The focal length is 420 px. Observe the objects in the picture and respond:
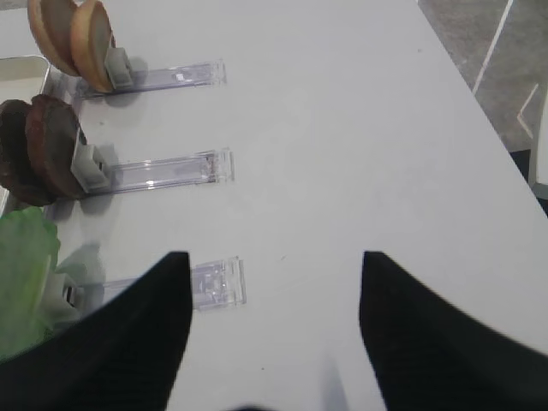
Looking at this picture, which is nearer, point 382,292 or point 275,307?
point 382,292

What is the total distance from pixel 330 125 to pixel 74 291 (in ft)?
0.94

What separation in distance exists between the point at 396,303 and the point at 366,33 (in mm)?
509

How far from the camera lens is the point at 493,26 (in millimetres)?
1897

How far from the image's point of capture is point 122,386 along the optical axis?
7.1 centimetres

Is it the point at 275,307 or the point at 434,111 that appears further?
the point at 434,111

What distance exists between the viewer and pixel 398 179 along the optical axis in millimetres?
398

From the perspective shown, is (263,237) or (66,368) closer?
(66,368)

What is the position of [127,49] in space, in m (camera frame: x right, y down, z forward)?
(-0.192, -0.184, 0.542)

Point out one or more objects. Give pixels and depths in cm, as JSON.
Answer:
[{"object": "lettuce rack", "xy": [214, 282], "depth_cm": 34.4}]

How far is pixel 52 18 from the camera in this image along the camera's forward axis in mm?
419

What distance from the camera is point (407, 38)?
20.74 inches

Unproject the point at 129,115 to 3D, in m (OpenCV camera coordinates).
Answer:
(-0.164, -0.086, 0.469)

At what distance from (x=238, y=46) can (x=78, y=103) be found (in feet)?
0.67

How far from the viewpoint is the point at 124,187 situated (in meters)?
0.41

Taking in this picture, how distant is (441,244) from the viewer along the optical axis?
355 mm

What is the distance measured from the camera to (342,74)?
492 mm

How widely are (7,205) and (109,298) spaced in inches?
5.42
